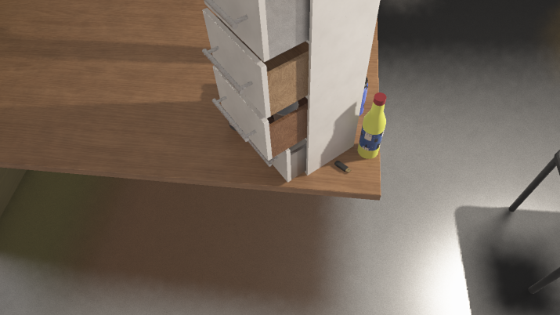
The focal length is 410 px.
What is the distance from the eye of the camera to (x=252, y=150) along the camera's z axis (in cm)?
123.0

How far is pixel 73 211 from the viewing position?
2.038 metres

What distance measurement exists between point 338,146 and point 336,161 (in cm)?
4.9

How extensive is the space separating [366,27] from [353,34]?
0.036 metres

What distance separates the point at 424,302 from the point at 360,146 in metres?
0.924

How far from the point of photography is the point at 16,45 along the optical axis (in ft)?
5.067

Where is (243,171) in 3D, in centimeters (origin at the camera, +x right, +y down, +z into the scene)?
(-10.5, 3.9, 119.1)

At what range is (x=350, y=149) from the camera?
1.219m

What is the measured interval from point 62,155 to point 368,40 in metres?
0.954

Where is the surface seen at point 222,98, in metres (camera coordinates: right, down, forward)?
(-0.142, -0.148, 1.027)

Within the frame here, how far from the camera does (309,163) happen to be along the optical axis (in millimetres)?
1129

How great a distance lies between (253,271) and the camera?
72.24 inches

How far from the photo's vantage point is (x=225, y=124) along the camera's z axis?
1290 mm

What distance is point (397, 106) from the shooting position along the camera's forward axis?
2338mm

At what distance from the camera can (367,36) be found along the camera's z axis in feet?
2.876

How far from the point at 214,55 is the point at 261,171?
1.222ft

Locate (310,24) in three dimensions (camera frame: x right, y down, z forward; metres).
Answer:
(0.056, -0.243, 0.749)

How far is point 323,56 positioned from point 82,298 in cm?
157.4
